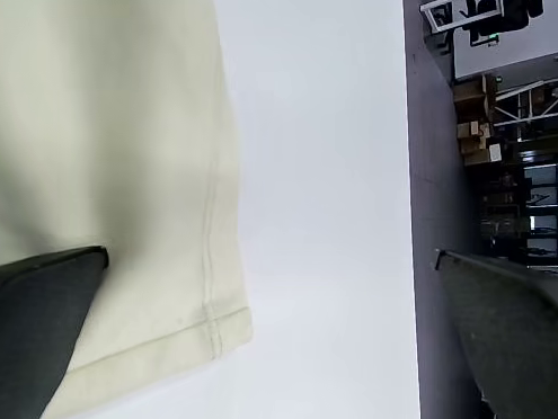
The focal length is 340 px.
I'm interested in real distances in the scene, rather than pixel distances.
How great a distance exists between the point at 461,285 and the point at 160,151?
0.296 ft

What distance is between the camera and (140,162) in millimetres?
98

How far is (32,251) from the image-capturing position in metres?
0.074

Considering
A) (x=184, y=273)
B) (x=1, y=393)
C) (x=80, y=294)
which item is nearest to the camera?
(x=1, y=393)

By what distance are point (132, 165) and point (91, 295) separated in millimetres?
37

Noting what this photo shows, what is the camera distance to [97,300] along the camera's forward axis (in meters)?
0.085

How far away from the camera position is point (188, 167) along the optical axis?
0.111 m

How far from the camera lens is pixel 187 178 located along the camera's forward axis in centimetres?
11.1

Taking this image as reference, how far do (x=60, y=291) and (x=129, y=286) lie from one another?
25 mm

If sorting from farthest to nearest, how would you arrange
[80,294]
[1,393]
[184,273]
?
[184,273], [80,294], [1,393]

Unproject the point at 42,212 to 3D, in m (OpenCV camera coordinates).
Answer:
(-0.056, 0.001, 0.080)

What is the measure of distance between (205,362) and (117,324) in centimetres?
3.6

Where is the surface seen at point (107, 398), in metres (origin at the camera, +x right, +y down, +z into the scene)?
(-0.045, 0.050, 0.087)

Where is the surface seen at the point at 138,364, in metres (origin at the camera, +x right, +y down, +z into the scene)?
(-0.040, 0.044, 0.094)

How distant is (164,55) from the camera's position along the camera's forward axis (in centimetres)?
10.6

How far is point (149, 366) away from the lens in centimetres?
9.7

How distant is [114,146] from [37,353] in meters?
0.053

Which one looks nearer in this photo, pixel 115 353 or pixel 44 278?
pixel 44 278

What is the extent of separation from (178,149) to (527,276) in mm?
94

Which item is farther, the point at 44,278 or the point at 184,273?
the point at 184,273

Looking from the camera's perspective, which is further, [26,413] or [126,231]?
[126,231]

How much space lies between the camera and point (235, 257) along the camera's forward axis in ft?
0.417

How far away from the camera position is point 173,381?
0.102 meters
